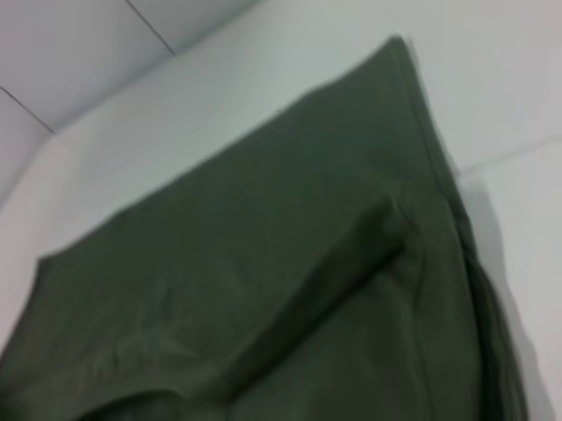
Relative to the camera, point (339, 131) sits at a depth of 476 mm.
Point (529, 305) is at a depth of 270 mm.
Ranking point (291, 48) and point (314, 184) by depth, the farther comes out as point (291, 48).
The distance from the camera to point (46, 231) is 788 mm.
Of point (162, 271) and point (17, 231), the one farther from the camera is point (17, 231).
